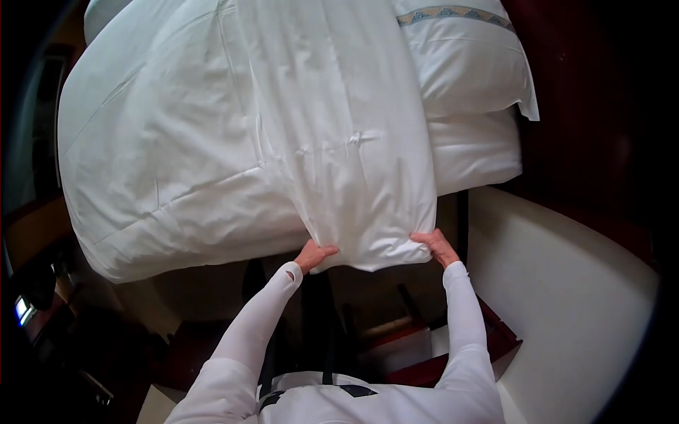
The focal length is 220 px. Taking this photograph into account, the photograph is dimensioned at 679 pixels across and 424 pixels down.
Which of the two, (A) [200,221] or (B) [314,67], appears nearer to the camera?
(B) [314,67]

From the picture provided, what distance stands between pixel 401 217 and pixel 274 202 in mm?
306

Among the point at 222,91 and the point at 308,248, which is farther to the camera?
the point at 308,248

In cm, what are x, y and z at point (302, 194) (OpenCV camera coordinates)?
(-7.0, -3.9, 47.9)

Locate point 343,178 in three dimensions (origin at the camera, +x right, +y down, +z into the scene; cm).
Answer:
(2.1, -7.4, 46.6)

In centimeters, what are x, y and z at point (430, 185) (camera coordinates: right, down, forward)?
(22.9, -6.3, 48.2)

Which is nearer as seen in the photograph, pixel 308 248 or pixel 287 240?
pixel 308 248

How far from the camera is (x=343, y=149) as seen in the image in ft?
1.448

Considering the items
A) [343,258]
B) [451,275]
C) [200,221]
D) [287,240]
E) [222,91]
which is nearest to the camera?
[222,91]

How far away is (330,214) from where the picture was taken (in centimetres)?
50.5

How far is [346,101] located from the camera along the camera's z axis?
1.365 ft

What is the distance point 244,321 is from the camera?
0.983ft

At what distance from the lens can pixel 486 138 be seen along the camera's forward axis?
1.637 ft

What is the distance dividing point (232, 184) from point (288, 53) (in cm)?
31.3

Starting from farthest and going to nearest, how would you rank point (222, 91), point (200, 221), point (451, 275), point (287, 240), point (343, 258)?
point (287, 240) → point (343, 258) → point (200, 221) → point (451, 275) → point (222, 91)

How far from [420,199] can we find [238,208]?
1.425 ft

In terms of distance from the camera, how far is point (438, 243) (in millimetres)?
492

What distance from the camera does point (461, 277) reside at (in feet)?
1.343

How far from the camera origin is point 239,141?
423 mm

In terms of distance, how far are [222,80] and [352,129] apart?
313mm

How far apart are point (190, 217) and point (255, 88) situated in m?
0.343

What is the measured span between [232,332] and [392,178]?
17.30 inches

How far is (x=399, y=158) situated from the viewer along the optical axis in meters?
0.462
